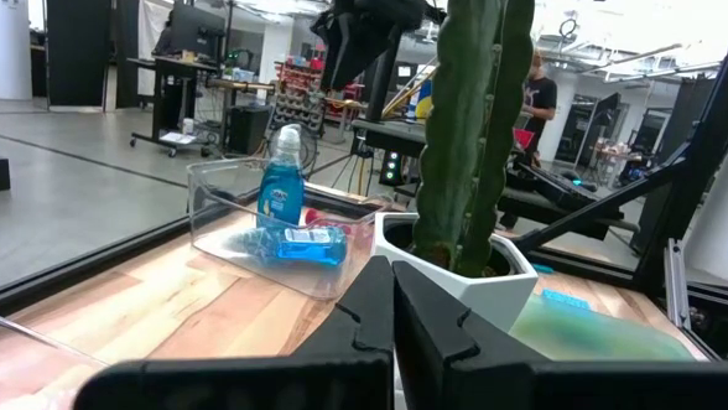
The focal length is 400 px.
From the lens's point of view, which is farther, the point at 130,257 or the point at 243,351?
the point at 130,257

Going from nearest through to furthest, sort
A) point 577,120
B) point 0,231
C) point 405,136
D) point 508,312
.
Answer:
point 508,312, point 405,136, point 0,231, point 577,120

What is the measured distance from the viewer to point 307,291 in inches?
17.71

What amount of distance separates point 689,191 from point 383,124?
26.59 inches

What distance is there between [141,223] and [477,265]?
90.42 inches

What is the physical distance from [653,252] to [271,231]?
1.934ft

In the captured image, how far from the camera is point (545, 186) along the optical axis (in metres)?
0.923

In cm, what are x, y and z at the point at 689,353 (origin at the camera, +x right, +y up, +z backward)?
(38.0, -17.4, -46.9)

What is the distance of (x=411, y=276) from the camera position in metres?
0.092

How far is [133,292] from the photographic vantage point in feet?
1.290

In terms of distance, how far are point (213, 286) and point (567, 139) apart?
4.248 meters

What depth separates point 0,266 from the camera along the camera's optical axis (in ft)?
5.412

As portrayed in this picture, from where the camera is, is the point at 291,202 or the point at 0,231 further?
the point at 0,231

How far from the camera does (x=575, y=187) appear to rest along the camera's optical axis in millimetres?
919

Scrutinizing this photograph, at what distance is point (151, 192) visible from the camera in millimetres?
2566

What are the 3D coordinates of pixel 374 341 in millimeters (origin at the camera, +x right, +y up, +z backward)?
(2, -21, -63)

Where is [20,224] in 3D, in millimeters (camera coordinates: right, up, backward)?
(-1733, -100, -1975)

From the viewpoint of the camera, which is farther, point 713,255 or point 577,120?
point 577,120

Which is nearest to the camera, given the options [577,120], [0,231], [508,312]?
[508,312]

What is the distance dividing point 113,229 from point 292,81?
1.919 m

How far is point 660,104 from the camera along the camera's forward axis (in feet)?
12.184

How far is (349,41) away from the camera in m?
0.408

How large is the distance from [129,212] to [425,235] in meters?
2.424
